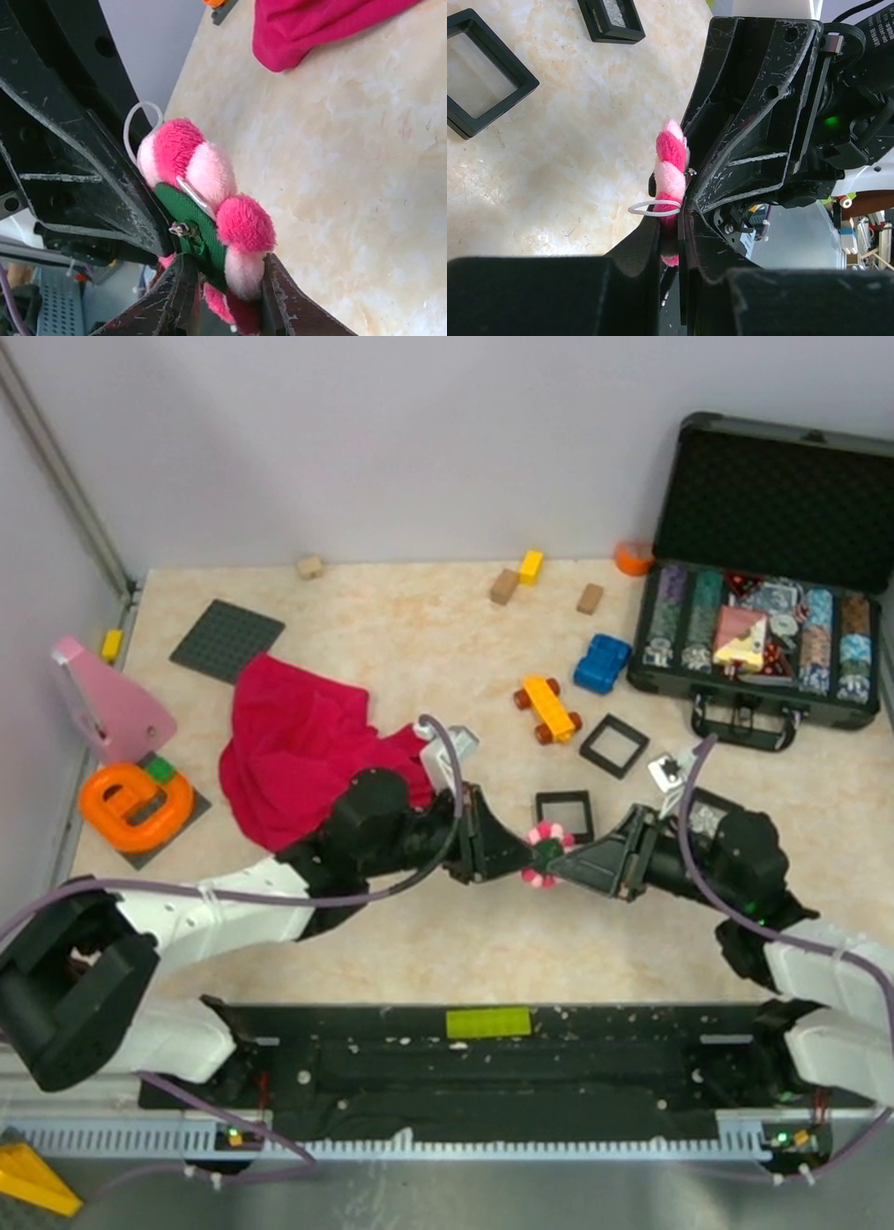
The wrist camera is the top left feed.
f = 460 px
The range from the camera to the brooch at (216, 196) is 12.0 cm.
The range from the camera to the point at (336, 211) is 31.4 cm.
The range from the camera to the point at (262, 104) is 45.5 cm.
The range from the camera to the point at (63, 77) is 18.0 cm.
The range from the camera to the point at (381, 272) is 26.3 cm.
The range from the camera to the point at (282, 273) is 11.9 cm.
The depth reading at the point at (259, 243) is 11.7 cm.
